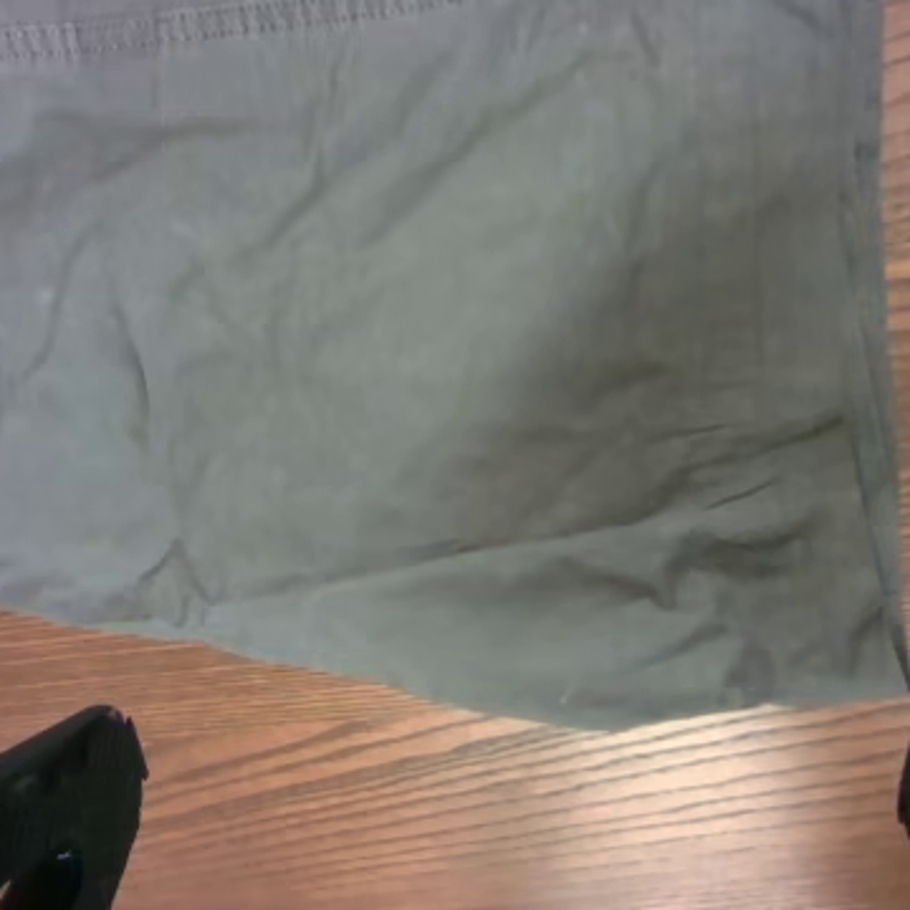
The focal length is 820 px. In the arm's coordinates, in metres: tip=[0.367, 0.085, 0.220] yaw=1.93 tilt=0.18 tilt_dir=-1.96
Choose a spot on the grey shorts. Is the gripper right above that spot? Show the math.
Grey shorts: at (307, 332)
Where the gripper would land: (603, 362)
Error right in the picture ≈ -0.119 m
Error up in the picture ≈ 0.007 m
Picture right, in the arm's axes = (cos(yaw), sin(yaw)) = (cos(1.93), sin(1.93)) = (-0.352, 0.936)
Picture up, in the arm's axes = (-sin(yaw), cos(yaw)) = (-0.936, -0.352)
Move = error right * picture right + error up * picture up = -0.119 * (-0.352, 0.936) + 0.007 * (-0.936, -0.352) = (0.035, -0.114) m
Target = tip + move = (0.367, 0.085) + (0.035, -0.114) = (0.402, -0.029) m
Distance to move = sqrt(0.035^2 + (-0.114)^2) = 0.119 m
Lined up (within 0.02 m)? 0.119 >= 0.02, so no
